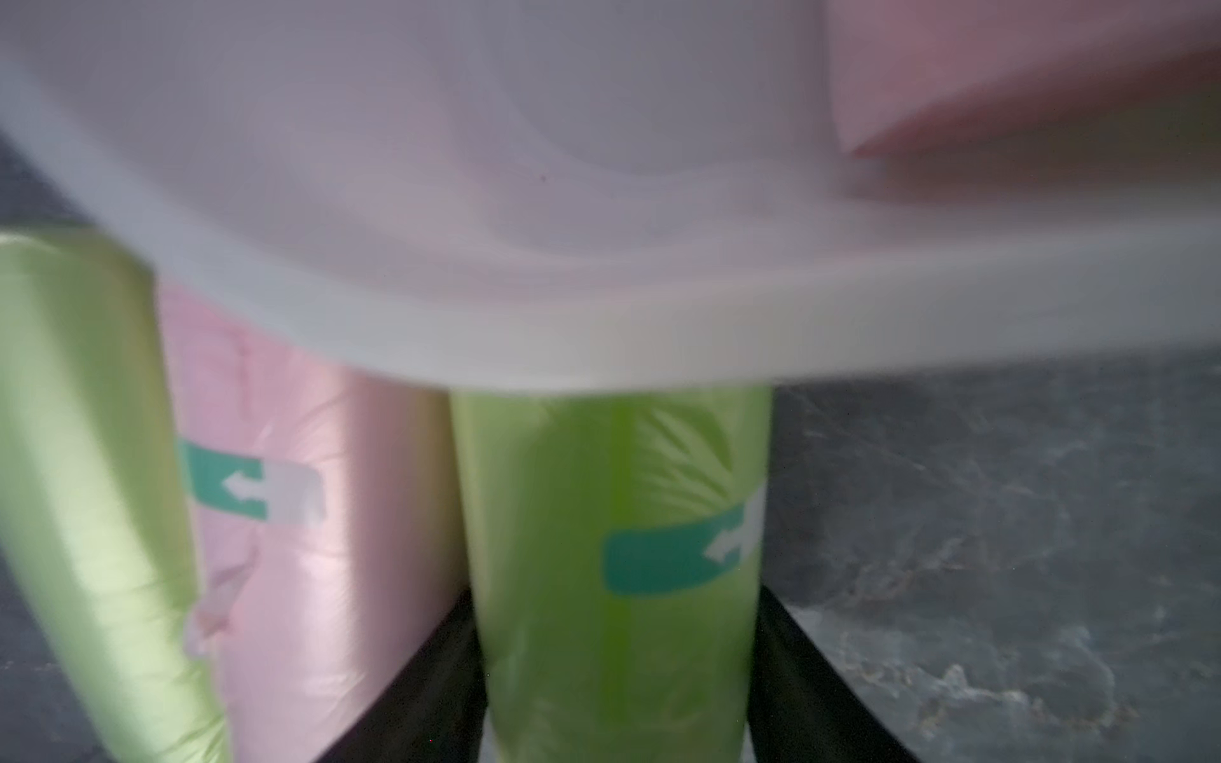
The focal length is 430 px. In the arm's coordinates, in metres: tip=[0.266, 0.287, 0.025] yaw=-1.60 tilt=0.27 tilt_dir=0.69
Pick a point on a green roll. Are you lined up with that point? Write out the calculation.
Green roll: pixel (625, 621)
Where the gripper would land: (613, 617)
Gap right in the picture ≈ 0.007 m
Gap up in the picture ≈ 0.024 m
Picture right, in the arm's axes = (cos(yaw), sin(yaw)) = (cos(-1.60), sin(-1.60)) = (-0.029, -1.000)
Picture up, in the arm's axes = (-sin(yaw), cos(yaw)) = (1.000, -0.029)
Move = gap right × picture right + gap up × picture up = 0.007 × (-0.029, -1.000) + 0.024 × (1.000, -0.029) = (0.024, -0.008) m
Target = tip + move = (0.266, 0.287) + (0.024, -0.008) = (0.290, 0.279) m
Length of the move = √(0.024² + (-0.008)²) = 0.025 m
Lined up (within 0.02 m)? 0.025 ≥ 0.02, so no
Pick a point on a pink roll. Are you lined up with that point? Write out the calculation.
Pink roll: pixel (315, 446)
Where the gripper would land: (613, 617)
Gap right in the picture ≈ -0.044 m
Gap up in the picture ≈ 0.045 m
Picture right, in the arm's axes = (cos(yaw), sin(yaw)) = (cos(-1.60), sin(-1.60)) = (-0.029, -1.000)
Picture up, in the arm's axes = (-sin(yaw), cos(yaw)) = (1.000, -0.029)
Move = gap right × picture right + gap up × picture up = -0.044 × (-0.029, -1.000) + 0.045 × (1.000, -0.029) = (0.046, 0.043) m
Target = tip + move = (0.266, 0.287) + (0.046, 0.043) = (0.312, 0.330) m
Length of the move = √(0.046² + 0.043²) = 0.063 m
Lined up (within 0.02 m)? 0.063 ≥ 0.02, so no
